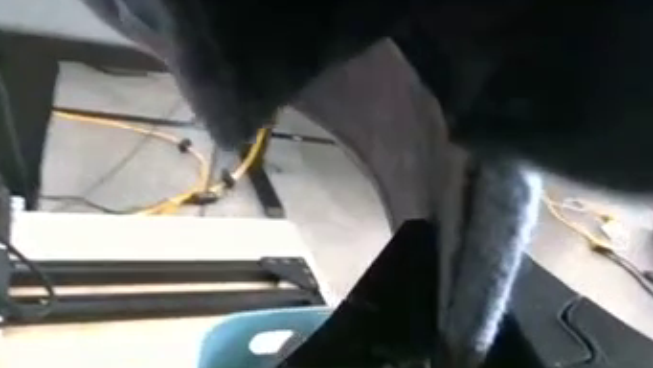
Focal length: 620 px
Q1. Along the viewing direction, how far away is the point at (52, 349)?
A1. 23.4 in.

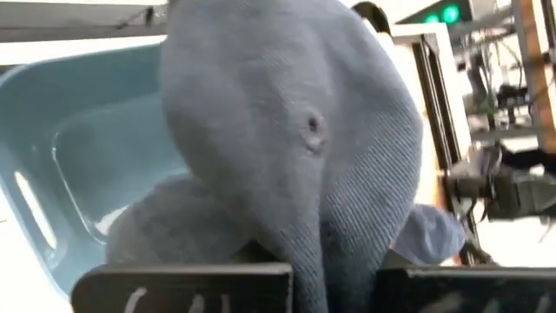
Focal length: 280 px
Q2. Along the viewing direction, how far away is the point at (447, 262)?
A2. 26.4 in.

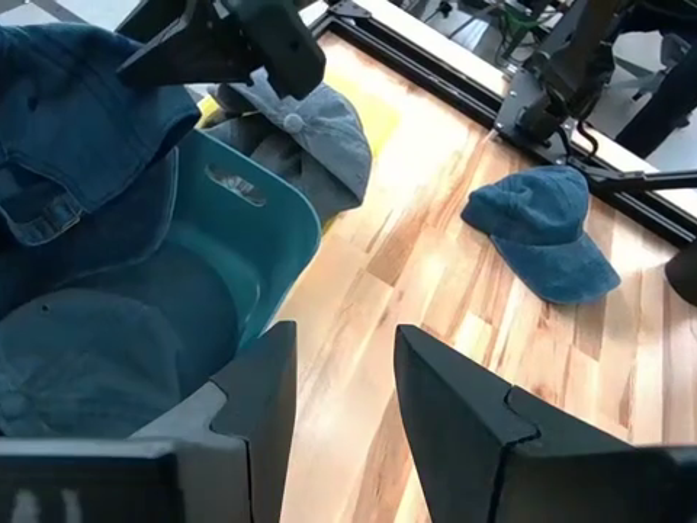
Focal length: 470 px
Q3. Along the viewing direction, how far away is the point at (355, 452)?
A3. 16.6 in.

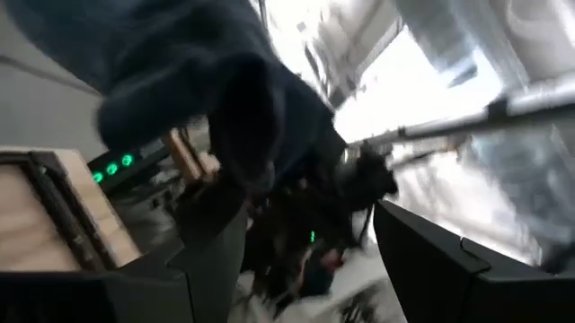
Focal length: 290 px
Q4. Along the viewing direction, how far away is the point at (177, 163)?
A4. 63.5 in.

